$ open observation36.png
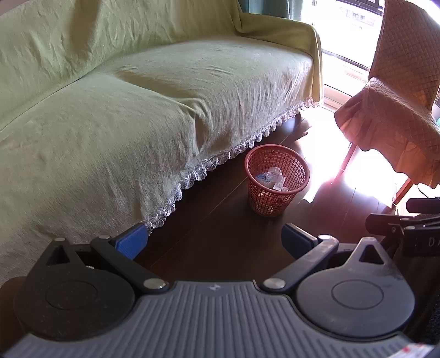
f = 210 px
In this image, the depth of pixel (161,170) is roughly 47.1 cm.
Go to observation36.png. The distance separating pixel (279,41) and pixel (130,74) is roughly 85.5 cm.
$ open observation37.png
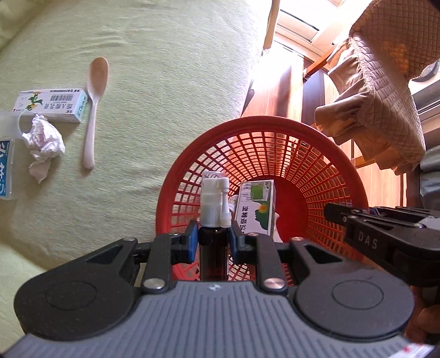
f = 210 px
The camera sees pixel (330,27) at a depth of 84.3 cm.
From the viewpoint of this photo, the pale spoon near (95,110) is 23.0 cm away.
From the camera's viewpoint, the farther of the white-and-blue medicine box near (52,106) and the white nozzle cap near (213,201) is the white-and-blue medicine box.
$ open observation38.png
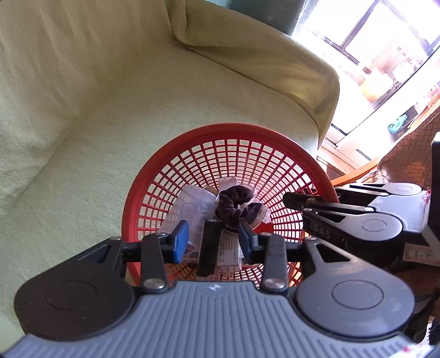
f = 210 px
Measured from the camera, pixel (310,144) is 50.7 cm away.
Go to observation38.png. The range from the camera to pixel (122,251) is 8.8 cm.
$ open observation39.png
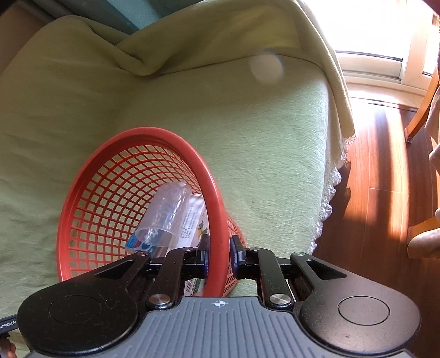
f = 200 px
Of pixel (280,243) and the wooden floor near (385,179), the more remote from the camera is the wooden floor near (385,179).
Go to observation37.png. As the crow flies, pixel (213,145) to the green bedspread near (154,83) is 14.6 cm.
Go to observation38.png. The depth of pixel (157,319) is 4.6 cm.
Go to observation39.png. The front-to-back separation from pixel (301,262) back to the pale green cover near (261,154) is 19.6 cm.
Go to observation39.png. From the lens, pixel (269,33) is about 29.0 cm away.
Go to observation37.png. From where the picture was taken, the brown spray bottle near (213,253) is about 12.9 cm away.
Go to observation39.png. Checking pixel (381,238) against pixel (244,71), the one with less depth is pixel (244,71).
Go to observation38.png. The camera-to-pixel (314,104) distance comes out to 52.3 cm.
